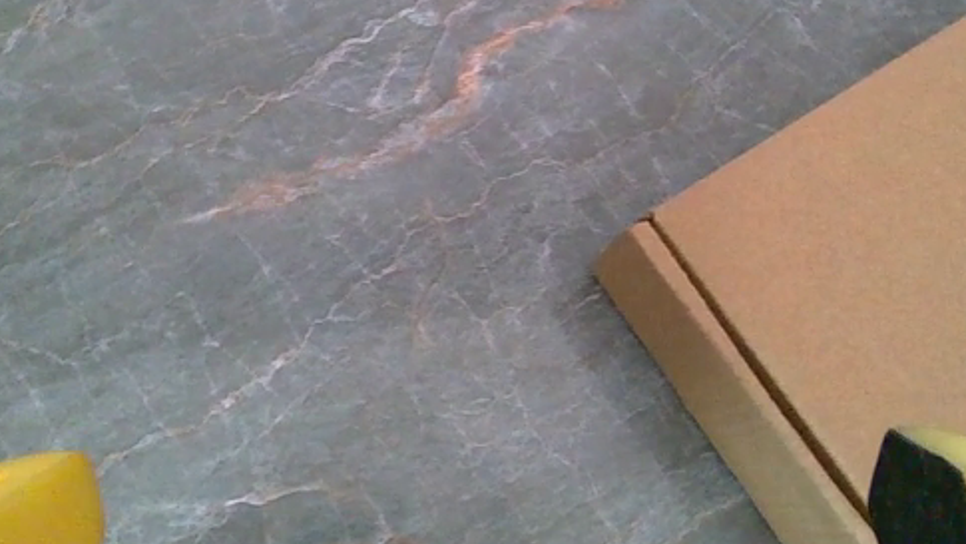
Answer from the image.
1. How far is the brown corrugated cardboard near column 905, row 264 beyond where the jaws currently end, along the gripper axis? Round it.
0.11 m.
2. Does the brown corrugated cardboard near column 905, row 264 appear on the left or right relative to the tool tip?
Right.
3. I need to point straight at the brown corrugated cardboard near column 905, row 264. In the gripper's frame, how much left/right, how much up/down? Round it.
0.11 m to the right; 0.04 m down.
